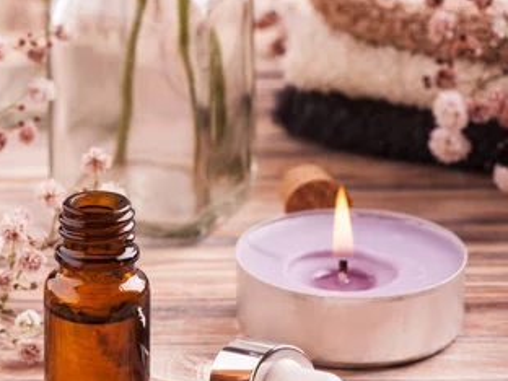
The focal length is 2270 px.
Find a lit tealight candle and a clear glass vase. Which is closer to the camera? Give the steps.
Lit tealight candle: pixel (352, 284), depth ≈ 57.0 cm
Clear glass vase: pixel (155, 67), depth ≈ 63.9 cm
Comparison: 57.0 < 63.9
Closer: lit tealight candle
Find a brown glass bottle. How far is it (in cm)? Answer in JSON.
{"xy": [96, 331], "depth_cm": 51.5}
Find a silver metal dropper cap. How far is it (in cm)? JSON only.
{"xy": [248, 380], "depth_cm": 51.5}
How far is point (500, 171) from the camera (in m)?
0.66
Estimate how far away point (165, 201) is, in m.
0.64
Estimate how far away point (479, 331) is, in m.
0.58
